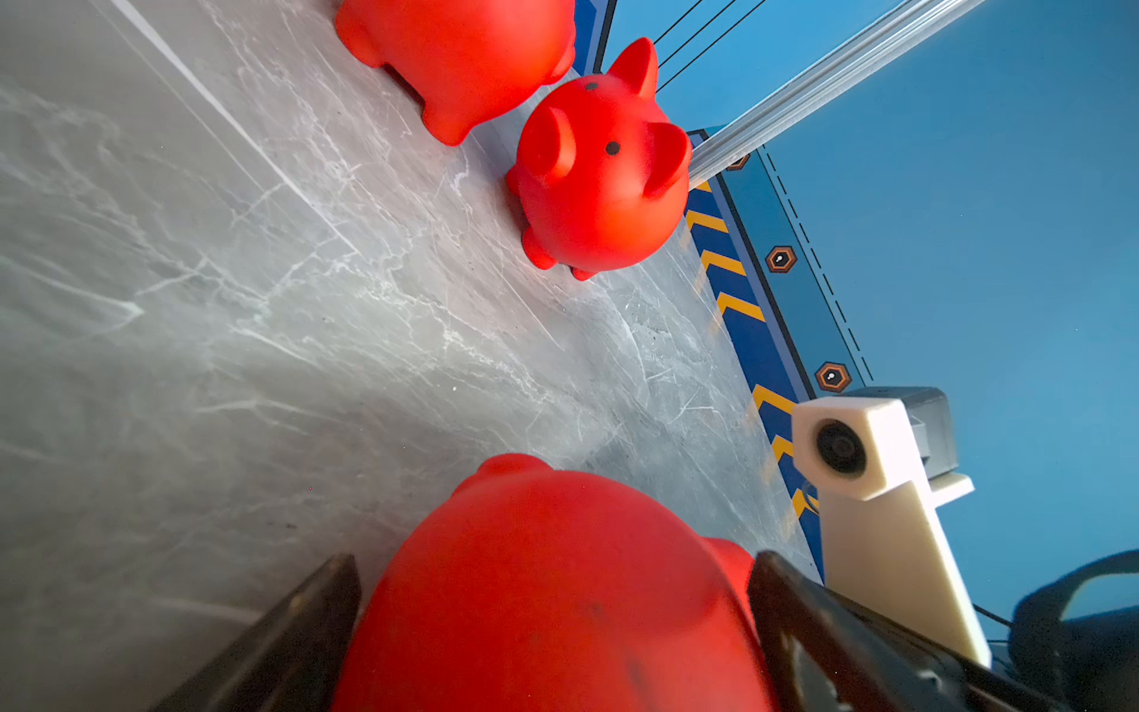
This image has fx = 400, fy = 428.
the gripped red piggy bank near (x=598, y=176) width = 4 inches
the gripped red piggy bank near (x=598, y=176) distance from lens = 8 inches
